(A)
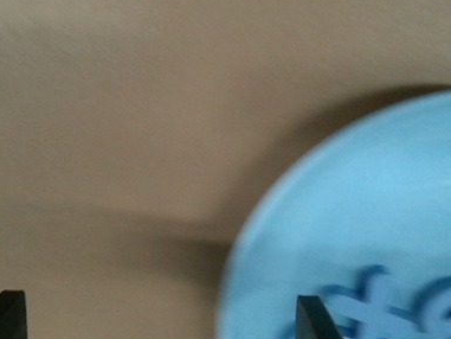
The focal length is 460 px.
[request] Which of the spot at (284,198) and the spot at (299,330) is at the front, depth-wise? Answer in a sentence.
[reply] From the camera's viewpoint, the closer of the spot at (284,198) and the spot at (299,330) is the spot at (299,330).
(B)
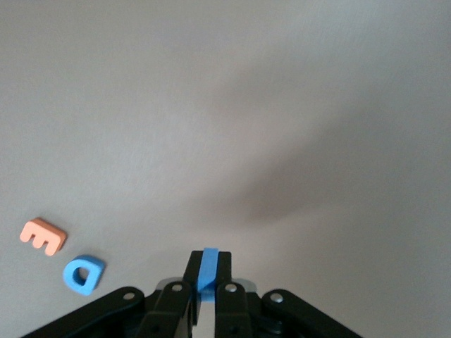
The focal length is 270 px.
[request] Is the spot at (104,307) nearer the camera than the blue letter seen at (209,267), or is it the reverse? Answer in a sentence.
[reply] From the camera's viewpoint, the closer of the spot at (104,307) and the blue letter seen at (209,267) is the spot at (104,307).
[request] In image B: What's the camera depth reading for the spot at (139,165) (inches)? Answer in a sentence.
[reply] The spot at (139,165) is at a depth of 8.7 in.
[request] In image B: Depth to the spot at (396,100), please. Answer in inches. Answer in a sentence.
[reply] From the lens, the spot at (396,100) is about 8.2 in away.
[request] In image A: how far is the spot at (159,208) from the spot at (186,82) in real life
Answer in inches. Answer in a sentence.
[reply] distance from the spot at (186,82) to the spot at (159,208) is roughly 2.3 in
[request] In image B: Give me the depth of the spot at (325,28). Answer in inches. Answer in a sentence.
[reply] As far as I can tell, the spot at (325,28) is 7.9 in from the camera.
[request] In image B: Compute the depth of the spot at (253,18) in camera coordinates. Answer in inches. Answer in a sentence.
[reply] Measured from the camera, the spot at (253,18) is 7.8 in away.
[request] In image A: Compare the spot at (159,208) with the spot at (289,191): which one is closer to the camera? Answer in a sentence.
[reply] Checking the spot at (159,208) against the spot at (289,191), the one with less depth is the spot at (289,191).
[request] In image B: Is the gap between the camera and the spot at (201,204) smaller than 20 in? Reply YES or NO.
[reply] YES
